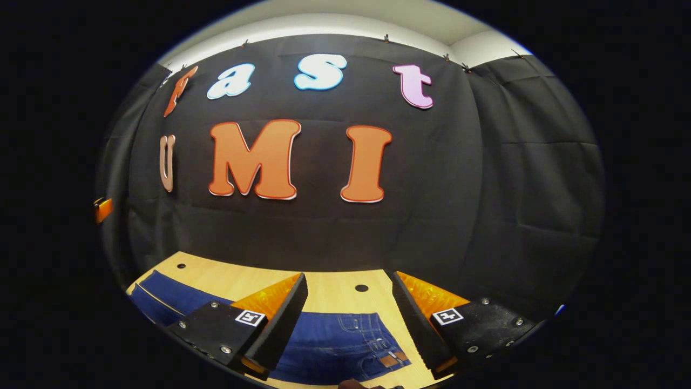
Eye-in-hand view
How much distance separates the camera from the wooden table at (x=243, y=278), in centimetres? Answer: 55.8 centimetres.
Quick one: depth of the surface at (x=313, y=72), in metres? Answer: 0.457 metres.
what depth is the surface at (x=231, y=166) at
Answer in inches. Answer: 19.8 inches.
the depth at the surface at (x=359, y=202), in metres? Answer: 0.603 metres.
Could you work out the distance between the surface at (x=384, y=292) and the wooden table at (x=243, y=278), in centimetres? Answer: 58.1 centimetres.
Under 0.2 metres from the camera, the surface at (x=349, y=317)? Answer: Nope.
